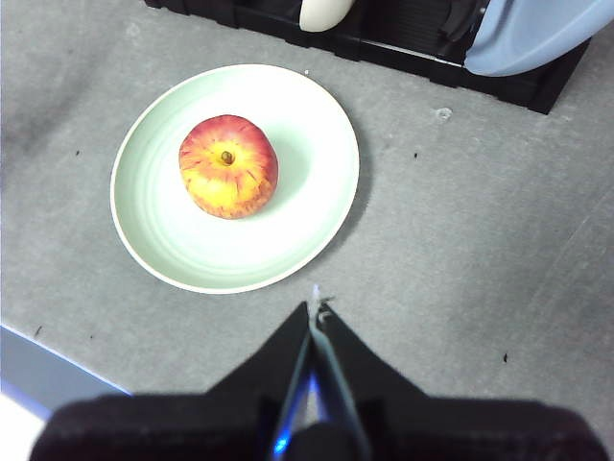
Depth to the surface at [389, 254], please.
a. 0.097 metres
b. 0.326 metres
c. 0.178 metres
b.
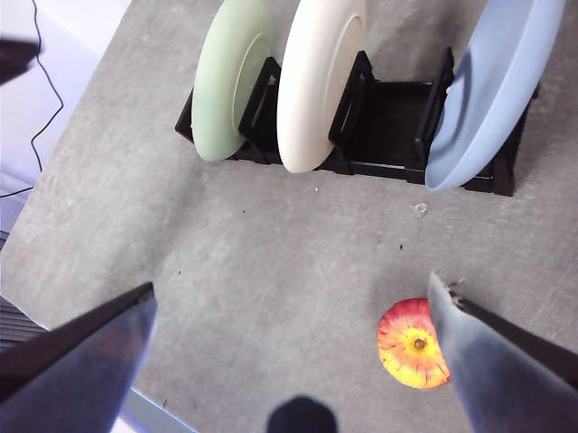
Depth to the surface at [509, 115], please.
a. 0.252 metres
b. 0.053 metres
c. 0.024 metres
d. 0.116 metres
a.
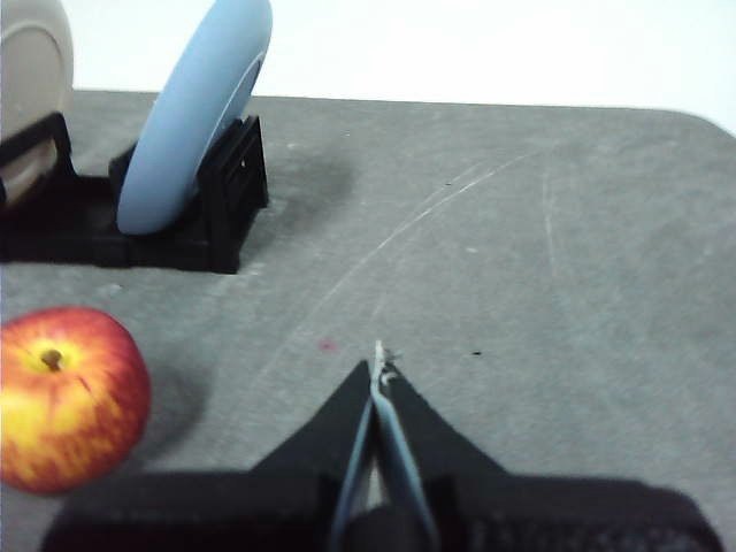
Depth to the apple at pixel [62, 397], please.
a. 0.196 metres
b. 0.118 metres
a.
